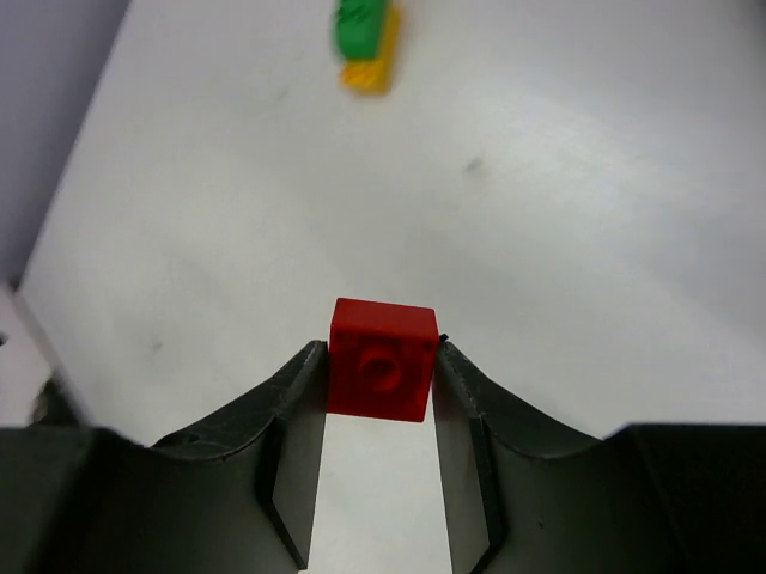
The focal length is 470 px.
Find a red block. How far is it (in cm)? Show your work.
Pixel: (384, 343)
Endpoints: (375, 416), (388, 303)
Apparent span = sqrt((388 - 375)**2 + (416 - 303)**2) = 114 px
Real span ~ 3.5 cm
Depth = focal length * real span / apparent span = 470 * 3.5 / 114 = 14.4 cm
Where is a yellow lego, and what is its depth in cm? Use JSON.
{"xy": [368, 77], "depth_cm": 33.6}
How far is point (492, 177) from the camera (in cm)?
30.3
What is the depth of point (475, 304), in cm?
30.4
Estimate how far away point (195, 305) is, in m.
0.45
